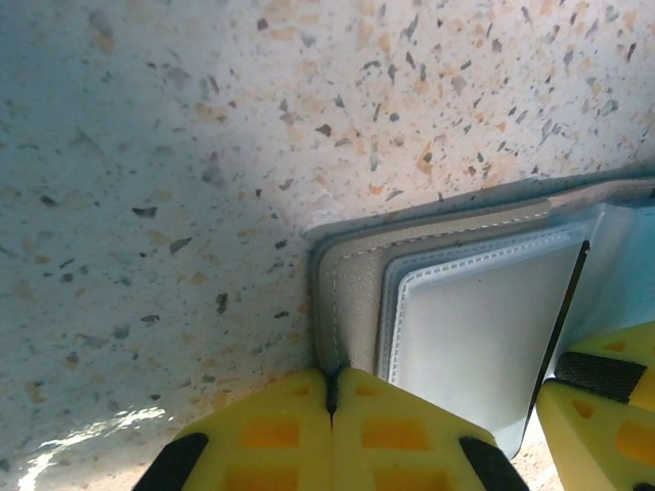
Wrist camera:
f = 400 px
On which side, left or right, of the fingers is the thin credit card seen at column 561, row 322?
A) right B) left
A)
